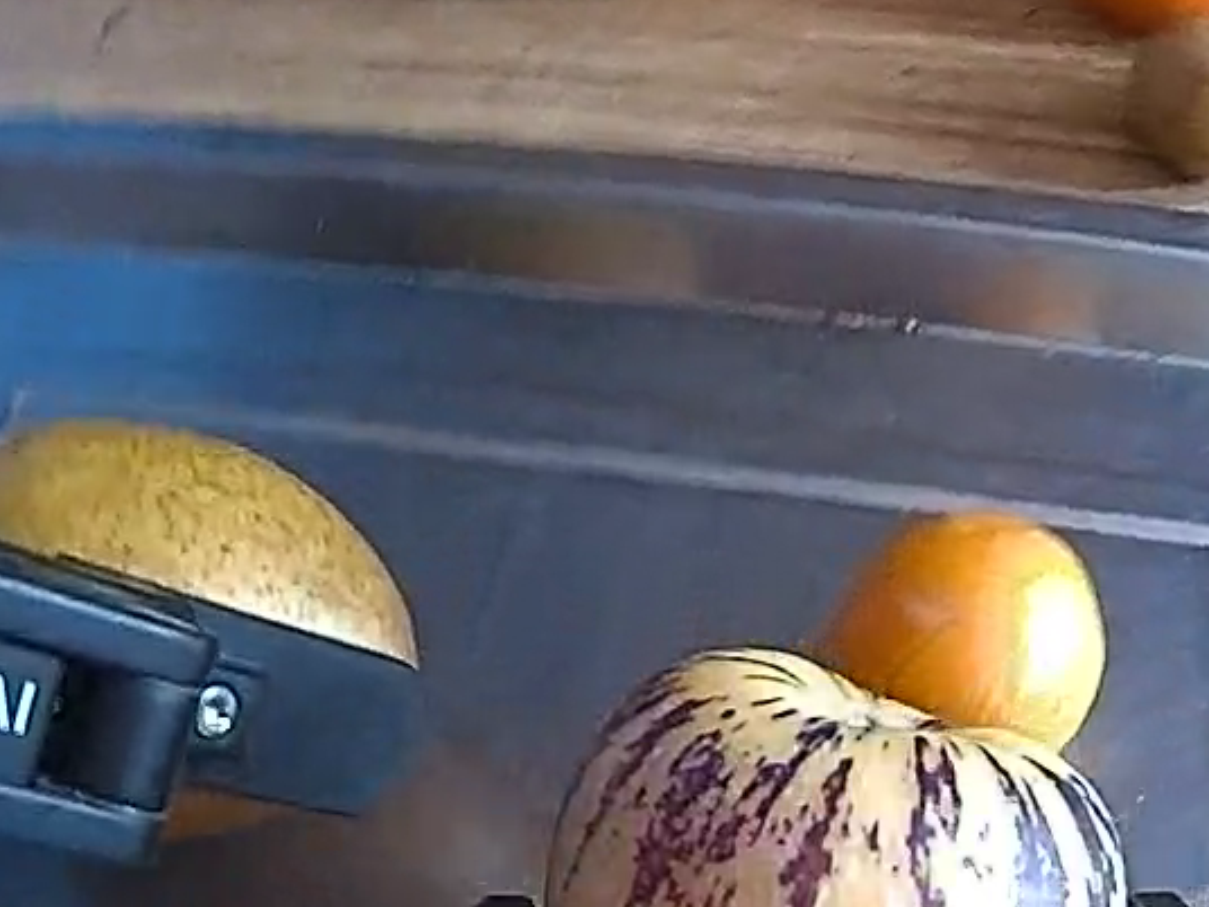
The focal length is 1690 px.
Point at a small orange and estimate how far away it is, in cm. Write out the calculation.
Location: (968, 617)
Endpoints: (859, 570), (1105, 667)
Size in pixels = sqrt((1105 - 859)^2 + (667 - 570)^2) = 264 px
Real size ≈ 3.2 cm
Distance from the camera = focal length * real size / size in pixels = 1690 * 3.2 / 264 = 20.5 cm
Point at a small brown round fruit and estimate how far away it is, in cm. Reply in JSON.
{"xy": [1207, 89], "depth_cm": 26.5}
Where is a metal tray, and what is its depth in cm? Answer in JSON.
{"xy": [616, 414], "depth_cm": 25.1}
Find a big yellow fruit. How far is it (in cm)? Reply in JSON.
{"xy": [192, 515], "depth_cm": 18.0}
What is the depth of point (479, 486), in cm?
24.4
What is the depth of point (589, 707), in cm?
22.3
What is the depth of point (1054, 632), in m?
0.197
